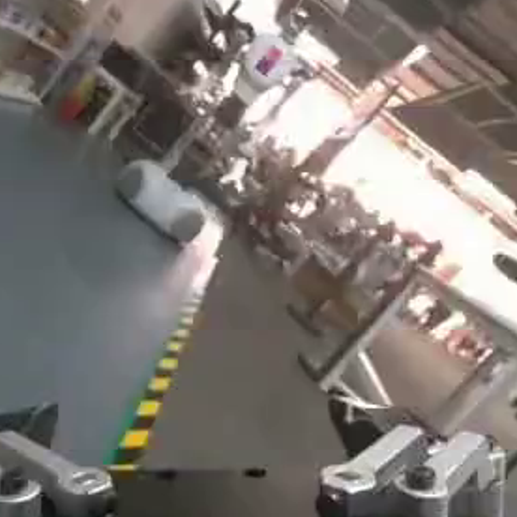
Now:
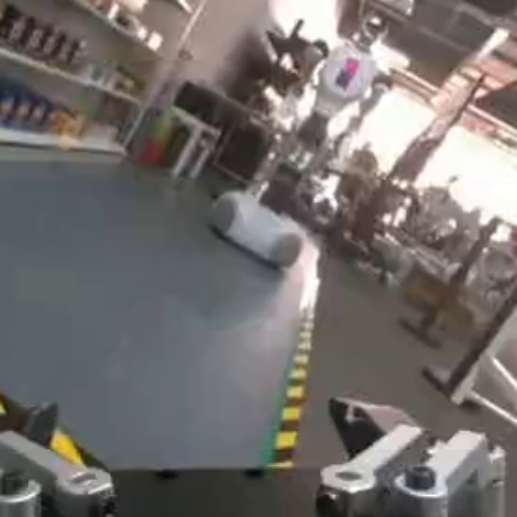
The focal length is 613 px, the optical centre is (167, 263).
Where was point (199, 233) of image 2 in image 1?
[104, 197]
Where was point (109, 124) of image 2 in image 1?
[26, 72]
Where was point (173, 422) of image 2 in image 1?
[34, 381]
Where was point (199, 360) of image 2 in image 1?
[75, 323]
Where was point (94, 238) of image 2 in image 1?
out of view
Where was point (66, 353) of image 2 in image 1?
out of view
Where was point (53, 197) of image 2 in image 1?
out of view
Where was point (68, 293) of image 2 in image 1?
out of view
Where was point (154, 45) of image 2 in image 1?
out of view
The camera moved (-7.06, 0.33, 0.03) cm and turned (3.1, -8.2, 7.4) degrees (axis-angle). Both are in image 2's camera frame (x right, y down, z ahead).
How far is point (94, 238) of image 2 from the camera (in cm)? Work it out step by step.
Same point in image 1: out of view, so can't triangulate
Depth ~ 218.3 cm
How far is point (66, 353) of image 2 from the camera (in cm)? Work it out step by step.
Same point in image 1: out of view, so can't triangulate
Depth ~ 135.3 cm
